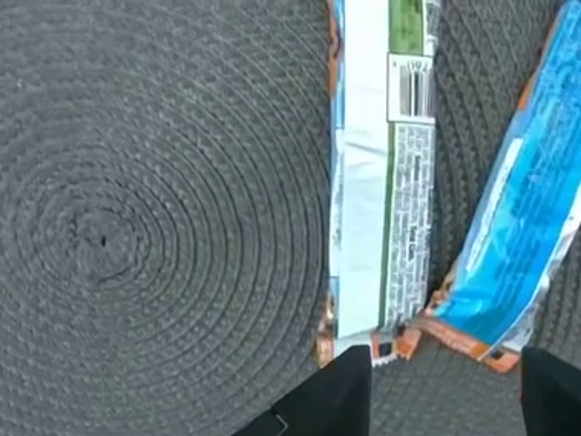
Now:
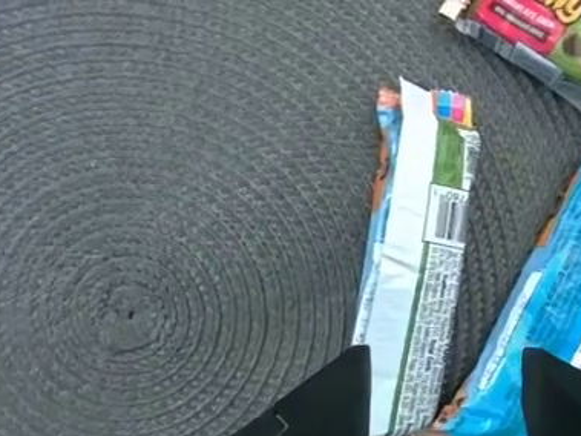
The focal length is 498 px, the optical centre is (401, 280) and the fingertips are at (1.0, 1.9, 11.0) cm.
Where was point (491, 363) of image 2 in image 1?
[477, 242]
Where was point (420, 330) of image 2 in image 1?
[398, 218]
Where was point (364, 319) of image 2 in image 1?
[337, 214]
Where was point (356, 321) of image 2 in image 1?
[330, 218]
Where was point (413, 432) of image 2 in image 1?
[405, 320]
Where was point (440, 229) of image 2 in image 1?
[405, 105]
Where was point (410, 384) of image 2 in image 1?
[394, 274]
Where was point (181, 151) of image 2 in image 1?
[111, 56]
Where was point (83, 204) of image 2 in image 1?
[22, 132]
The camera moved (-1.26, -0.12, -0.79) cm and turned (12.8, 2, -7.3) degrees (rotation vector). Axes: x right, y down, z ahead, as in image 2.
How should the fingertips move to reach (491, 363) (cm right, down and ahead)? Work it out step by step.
In image 1: (477, 242)
Lens distortion: small
Without the rotation = (477, 242) rotated by (-12.8, -2, 7.3) degrees = (457, 362)
Disparity in x = 457 - 491 = -34 px
Pixels from centre = 457 - 401 = 56 px
Depth = (focal length × move right - pixels from centre × move ahead) / disparity = (498 × (-1.26) - 56 × (-0.79)) / (-34) = (-627.48 - (-44.24)) / (-34) = -583.24 / (-34) = 17.2 cm
Right of the camera = (x - centre x) × depth / focal length = (491 - 401) × 17.2 / 498 = 3.1 cm
Down from the camera = (y - centre y) × depth / focal length = (363 - 280) × 17.2 / 498 = 2.9 cm
From the fingertips = (right, down, depth) - fingertips = (3.1, 2.9, 17.2) - (1.0, 1.9, 11.0) = (2.1, 1.0, 6.2) cm
Between the fingers? no
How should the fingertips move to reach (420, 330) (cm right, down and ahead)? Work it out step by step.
In image 1: (398, 218)
Lens distortion: small
Without the rotation = (398, 218) rotated by (-12.8, -2, 7.3) degrees = (381, 328)
Disparity in x = 381 - 420 = -39 px
Pixels from centre = 381 - 401 = -20 px
Depth = (focal length × move right - pixels from centre × move ahead) / disparity = (498 × (-1.26) - (-20) × (-0.79)) / (-39) = (-627.48 - 15.8) / (-39) = -643.28 / (-39) = 16.5 cm
Right of the camera = (x - centre x) × depth / focal length = (420 - 401) × 16.5 / 498 = 0.6 cm
Down from the camera = (y - centre y) × depth / focal length = (330 - 280) × 16.5 / 498 = 1.7 cm
From the fingertips = (right, down, depth) - fingertips = (0.6, 1.7, 16.5) - (1.0, 1.9, 11.0) = (-0.4, -0.2, 5.5) cm
Between the fingers? no
